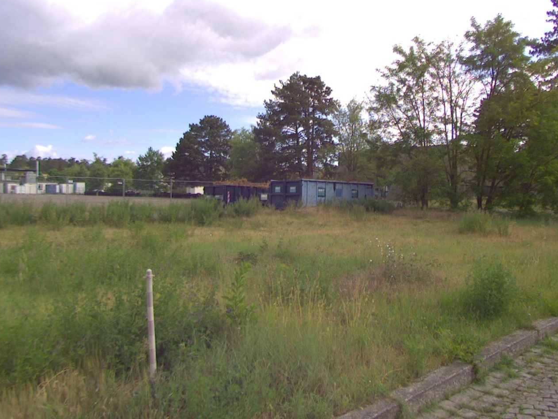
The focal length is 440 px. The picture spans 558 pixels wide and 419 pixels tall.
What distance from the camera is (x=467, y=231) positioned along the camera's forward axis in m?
15.0

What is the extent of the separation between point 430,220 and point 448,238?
591 centimetres

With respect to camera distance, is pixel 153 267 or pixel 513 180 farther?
pixel 513 180

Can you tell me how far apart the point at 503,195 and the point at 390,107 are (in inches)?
334

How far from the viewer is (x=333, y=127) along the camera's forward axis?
2397 inches

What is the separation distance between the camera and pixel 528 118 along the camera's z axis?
2095 cm

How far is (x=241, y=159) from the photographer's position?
78015mm

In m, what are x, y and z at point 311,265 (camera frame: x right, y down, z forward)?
(0.61, 1.02, 8.29)

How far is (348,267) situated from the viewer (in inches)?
302

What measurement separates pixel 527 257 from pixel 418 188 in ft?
58.2

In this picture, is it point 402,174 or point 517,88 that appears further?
point 402,174

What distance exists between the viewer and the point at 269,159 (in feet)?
203

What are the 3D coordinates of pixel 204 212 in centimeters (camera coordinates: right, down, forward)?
(-266, 10, 1561)

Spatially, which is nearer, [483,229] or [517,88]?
[483,229]

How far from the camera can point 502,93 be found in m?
22.3

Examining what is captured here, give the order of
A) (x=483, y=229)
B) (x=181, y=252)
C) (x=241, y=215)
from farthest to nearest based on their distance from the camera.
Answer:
(x=241, y=215) → (x=483, y=229) → (x=181, y=252)

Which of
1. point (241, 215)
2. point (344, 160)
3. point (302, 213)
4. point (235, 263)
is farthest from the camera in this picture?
point (344, 160)

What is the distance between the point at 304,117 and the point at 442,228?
157 ft

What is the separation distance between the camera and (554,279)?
683cm

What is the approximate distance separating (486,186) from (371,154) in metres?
6.29

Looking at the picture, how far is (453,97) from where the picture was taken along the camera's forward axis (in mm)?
22960

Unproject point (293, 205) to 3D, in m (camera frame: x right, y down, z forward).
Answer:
(0.69, -0.18, 20.43)

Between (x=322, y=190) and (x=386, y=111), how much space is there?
572cm
